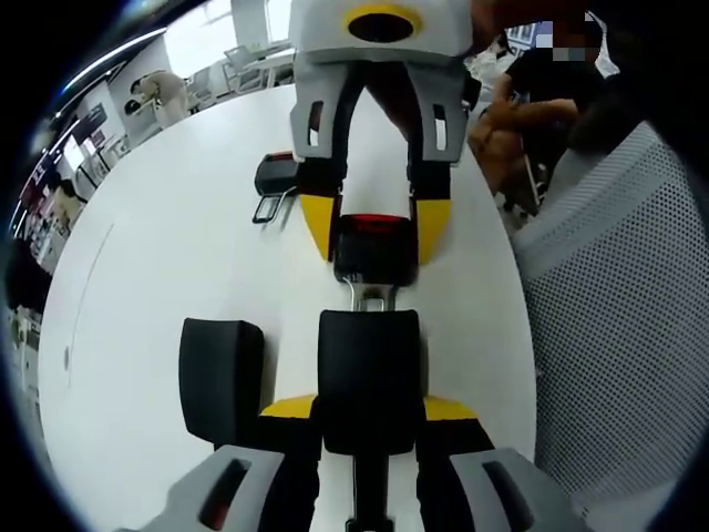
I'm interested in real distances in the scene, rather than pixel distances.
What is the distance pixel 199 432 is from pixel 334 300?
0.128 metres

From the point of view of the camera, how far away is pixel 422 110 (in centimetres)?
10.6

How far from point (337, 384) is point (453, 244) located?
0.140m

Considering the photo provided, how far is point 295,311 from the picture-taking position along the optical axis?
15.7cm

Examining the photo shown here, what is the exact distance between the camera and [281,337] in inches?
5.85

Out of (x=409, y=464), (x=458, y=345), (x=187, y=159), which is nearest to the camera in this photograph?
(x=409, y=464)

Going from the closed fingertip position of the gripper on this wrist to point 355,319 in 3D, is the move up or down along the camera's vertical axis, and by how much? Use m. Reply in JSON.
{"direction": "up", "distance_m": 0.040}

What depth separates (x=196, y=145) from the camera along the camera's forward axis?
281mm

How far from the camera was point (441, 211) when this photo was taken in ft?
0.456

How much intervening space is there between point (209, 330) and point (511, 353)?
0.666 ft

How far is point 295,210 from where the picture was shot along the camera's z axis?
197 millimetres

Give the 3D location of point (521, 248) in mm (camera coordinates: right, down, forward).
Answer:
(139, -30, 174)

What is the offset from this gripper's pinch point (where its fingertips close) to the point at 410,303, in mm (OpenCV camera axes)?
(28, -44, 43)

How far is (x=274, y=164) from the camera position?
19.3 cm

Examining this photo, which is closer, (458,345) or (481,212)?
(458,345)

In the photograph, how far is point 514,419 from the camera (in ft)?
0.394

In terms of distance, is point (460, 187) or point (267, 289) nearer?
point (267, 289)

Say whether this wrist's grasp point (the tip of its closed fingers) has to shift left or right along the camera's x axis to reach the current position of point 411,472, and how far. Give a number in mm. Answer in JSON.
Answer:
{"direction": "right", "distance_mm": 26}

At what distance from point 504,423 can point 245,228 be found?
26.1 centimetres

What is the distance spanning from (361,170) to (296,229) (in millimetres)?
95

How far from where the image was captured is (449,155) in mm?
119

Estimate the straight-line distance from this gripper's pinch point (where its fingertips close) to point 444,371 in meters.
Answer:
0.054

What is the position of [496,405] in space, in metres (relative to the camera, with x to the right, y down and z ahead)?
(0.090, 0.084, 0.126)

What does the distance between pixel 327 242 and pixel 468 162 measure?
0.661 ft

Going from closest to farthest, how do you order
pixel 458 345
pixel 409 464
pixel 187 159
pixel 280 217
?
pixel 409 464, pixel 458 345, pixel 280 217, pixel 187 159

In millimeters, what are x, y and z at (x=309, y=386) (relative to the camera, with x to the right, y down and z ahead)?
(-35, 65, 135)

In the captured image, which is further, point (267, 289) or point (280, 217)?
point (280, 217)
